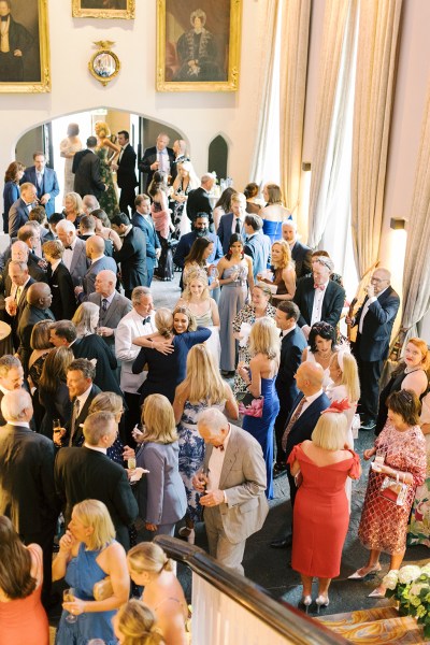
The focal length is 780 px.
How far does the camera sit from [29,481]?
4848 mm

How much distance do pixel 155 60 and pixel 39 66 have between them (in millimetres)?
2108

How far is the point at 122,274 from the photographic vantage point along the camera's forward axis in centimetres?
961

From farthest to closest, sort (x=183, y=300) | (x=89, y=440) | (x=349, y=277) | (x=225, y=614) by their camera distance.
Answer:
(x=349, y=277) > (x=183, y=300) > (x=89, y=440) > (x=225, y=614)

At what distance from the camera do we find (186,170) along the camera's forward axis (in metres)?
12.8

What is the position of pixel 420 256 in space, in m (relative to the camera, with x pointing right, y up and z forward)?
(2.04, 0.66, 7.75)

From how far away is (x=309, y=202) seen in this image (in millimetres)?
11641

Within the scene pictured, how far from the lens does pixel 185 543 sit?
4008 millimetres

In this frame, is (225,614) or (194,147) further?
(194,147)

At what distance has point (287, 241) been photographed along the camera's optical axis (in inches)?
360

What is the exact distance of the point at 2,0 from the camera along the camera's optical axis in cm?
1341

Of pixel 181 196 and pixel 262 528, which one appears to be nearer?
pixel 262 528

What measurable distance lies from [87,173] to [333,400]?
334 inches

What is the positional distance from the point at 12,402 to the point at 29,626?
1.32 meters

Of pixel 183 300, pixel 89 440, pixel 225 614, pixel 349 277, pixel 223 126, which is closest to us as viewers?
pixel 225 614

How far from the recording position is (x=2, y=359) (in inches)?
225

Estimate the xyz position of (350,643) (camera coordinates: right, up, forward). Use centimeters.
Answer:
(57, -135, 328)

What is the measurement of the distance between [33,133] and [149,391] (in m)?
12.3

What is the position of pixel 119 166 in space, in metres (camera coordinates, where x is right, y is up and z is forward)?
(-1.79, 2.94, 14.70)

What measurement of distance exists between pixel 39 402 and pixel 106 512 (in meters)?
2.32

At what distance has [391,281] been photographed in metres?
8.89

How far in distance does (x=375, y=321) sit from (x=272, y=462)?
5.93 feet
